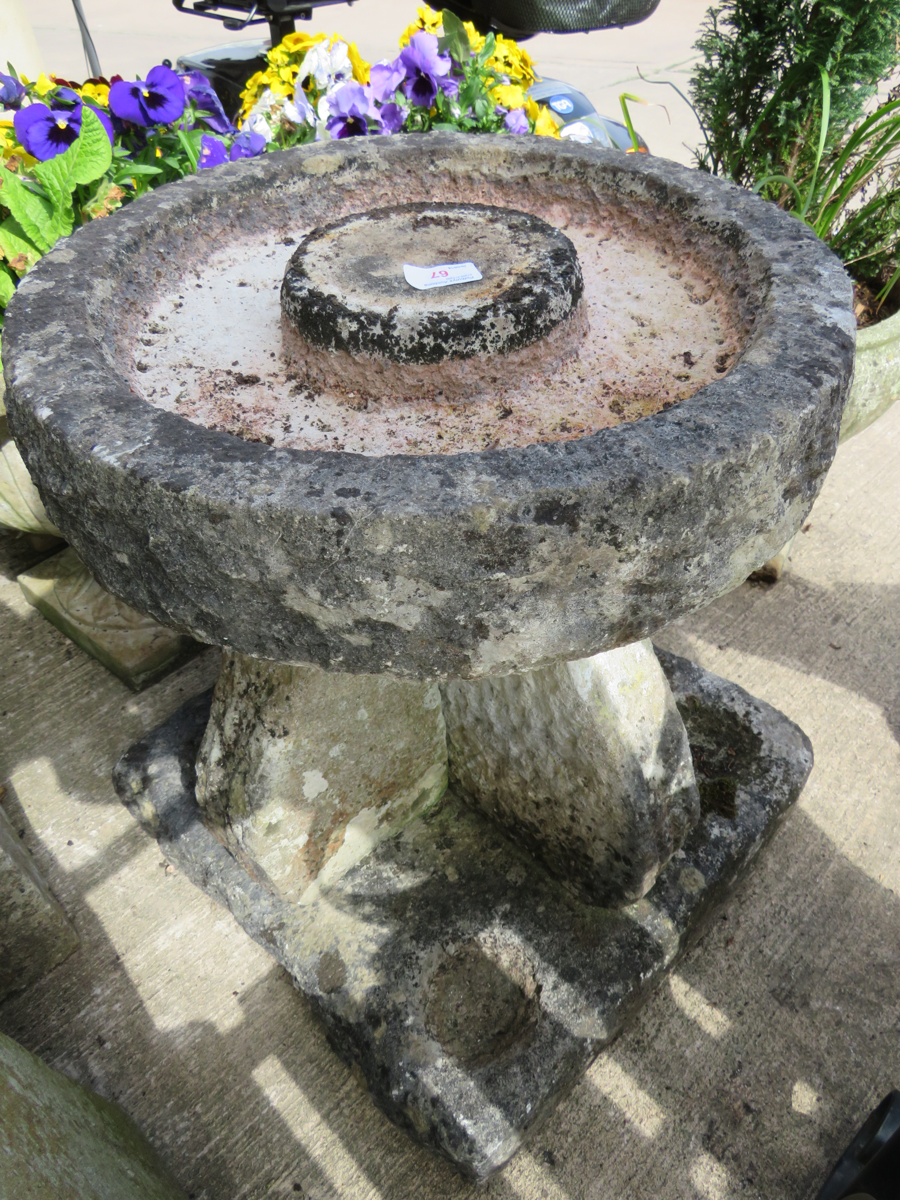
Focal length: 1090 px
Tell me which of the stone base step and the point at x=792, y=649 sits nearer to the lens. the stone base step
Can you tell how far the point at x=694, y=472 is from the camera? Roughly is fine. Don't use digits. fifty-one centimetres
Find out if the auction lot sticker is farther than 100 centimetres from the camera nope
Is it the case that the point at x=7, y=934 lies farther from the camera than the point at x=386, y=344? yep
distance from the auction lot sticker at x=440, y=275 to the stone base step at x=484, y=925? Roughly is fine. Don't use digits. forty-four centimetres
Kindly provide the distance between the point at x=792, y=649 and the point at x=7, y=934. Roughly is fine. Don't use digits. seventy-one centimetres
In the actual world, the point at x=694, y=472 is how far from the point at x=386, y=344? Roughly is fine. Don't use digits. twenty-one centimetres
